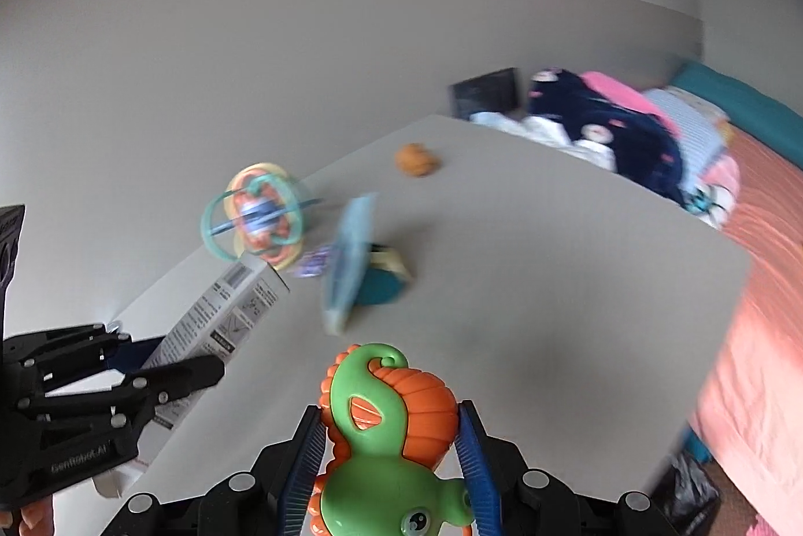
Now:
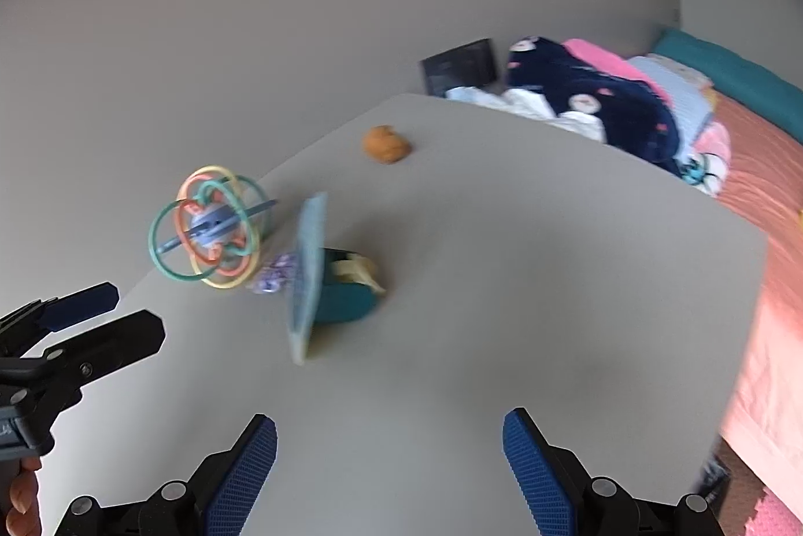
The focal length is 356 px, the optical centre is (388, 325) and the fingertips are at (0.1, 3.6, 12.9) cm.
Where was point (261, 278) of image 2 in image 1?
[301, 264]
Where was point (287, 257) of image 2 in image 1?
[327, 248]
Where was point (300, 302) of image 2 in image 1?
[339, 286]
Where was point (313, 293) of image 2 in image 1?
[352, 279]
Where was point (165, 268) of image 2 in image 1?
[216, 247]
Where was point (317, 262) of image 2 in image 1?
[359, 253]
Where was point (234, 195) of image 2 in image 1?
[286, 189]
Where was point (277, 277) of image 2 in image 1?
[317, 264]
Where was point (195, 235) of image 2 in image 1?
[244, 223]
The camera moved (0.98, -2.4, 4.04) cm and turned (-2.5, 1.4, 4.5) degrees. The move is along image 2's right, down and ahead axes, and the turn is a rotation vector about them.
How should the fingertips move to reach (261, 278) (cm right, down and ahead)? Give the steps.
Match in image 1: (301, 264)
Lens distortion: too large to triangulate
Depth ≈ 25.8 cm
Right of the camera ≈ -9.8 cm
Down from the camera ≈ -3.6 cm
From the fingertips = (right, down, depth) - fingertips = (-9.8, -3.6, 25.8) - (0.1, 3.6, 12.9) = (-9.9, -7.2, 12.9) cm
Would the fingertips close on that exact spot? no
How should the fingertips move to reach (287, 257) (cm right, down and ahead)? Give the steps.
Match in image 1: (327, 248)
Lens distortion: too large to triangulate
Depth ≈ 26.1 cm
Right of the camera ≈ -7.8 cm
Down from the camera ≈ -5.2 cm
From the fingertips = (right, down, depth) - fingertips = (-7.8, -5.2, 26.1) - (0.1, 3.6, 12.9) = (-7.9, -8.8, 13.2) cm
Would the fingertips close on that exact spot? no
